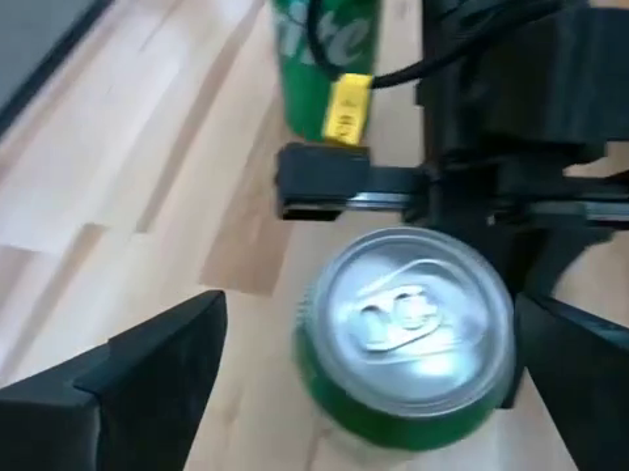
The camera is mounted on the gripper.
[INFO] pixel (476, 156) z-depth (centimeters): 15.6
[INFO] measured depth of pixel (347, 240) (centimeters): 26.8
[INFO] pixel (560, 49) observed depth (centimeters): 11.2
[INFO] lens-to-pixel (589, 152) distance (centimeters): 14.6
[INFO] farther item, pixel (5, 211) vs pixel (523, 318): pixel (5, 211)
